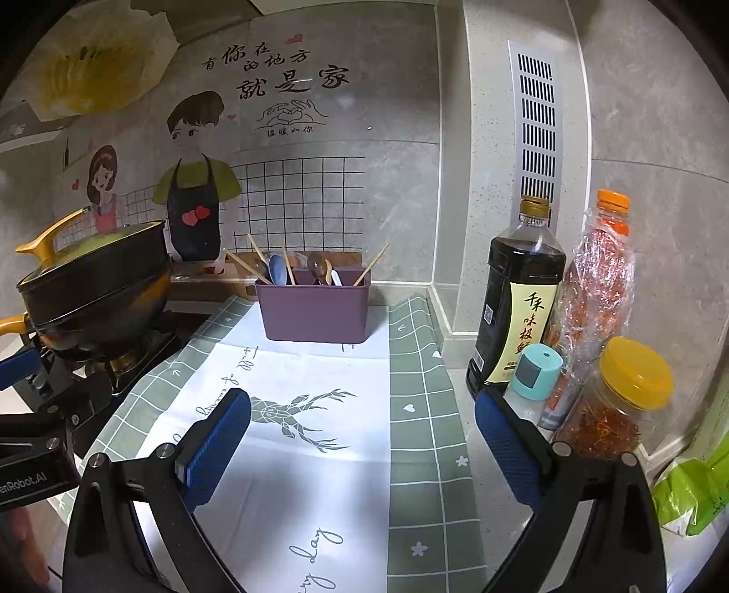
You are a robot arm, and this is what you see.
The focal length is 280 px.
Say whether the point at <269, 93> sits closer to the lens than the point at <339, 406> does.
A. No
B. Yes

A

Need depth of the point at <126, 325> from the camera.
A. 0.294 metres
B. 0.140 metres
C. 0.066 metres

A

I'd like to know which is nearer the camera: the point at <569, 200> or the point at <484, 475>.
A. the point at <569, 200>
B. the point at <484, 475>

B

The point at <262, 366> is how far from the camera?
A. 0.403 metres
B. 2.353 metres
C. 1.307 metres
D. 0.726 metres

A

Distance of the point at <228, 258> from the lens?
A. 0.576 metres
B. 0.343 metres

A

